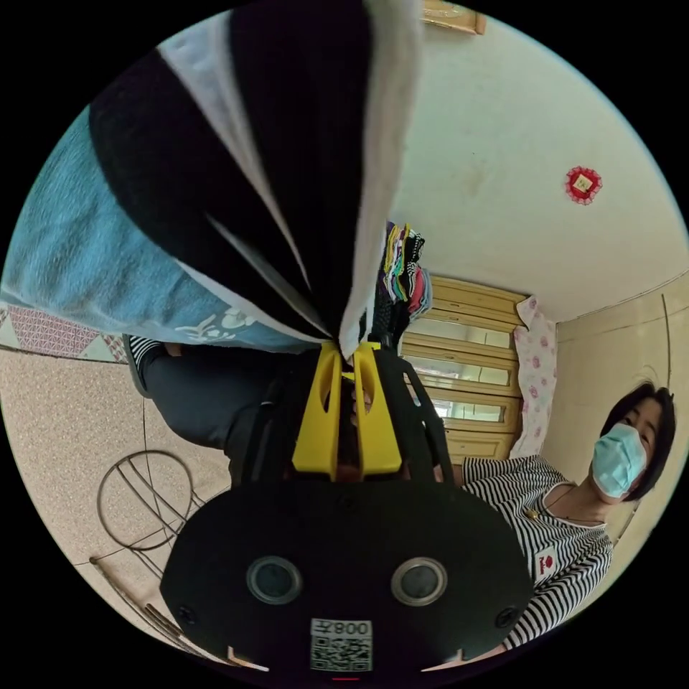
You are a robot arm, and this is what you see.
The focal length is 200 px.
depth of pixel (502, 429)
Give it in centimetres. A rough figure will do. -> ~141cm.
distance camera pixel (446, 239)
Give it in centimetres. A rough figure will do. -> ~113cm.
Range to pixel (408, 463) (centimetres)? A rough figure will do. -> ~6cm.
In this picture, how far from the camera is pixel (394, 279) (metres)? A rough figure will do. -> ~0.96m.
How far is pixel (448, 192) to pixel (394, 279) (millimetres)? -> ~560mm.
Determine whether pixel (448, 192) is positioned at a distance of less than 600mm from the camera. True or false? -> False.
